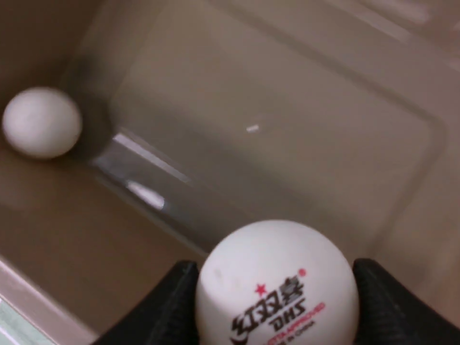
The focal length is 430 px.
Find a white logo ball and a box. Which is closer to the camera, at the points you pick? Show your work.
White logo ball: at (275, 287), depth ≈ 9.1 cm
Box: at (327, 144), depth ≈ 23.4 cm
Compare the depths: 9.1 < 23.4
Answer: white logo ball
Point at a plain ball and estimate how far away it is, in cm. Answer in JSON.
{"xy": [41, 122], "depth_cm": 21.9}
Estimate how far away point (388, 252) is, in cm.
22.5
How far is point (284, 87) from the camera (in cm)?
24.1
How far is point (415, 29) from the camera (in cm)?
22.3
